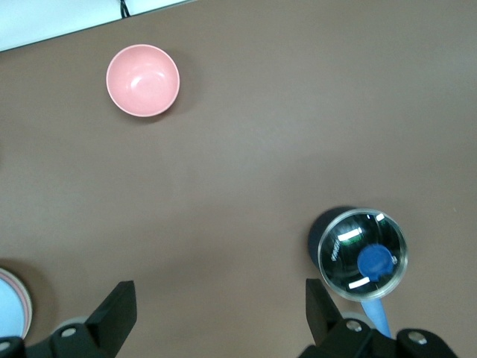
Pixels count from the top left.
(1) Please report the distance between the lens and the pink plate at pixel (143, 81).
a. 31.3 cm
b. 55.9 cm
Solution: b
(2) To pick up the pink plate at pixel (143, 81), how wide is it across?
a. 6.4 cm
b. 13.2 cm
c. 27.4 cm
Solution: b
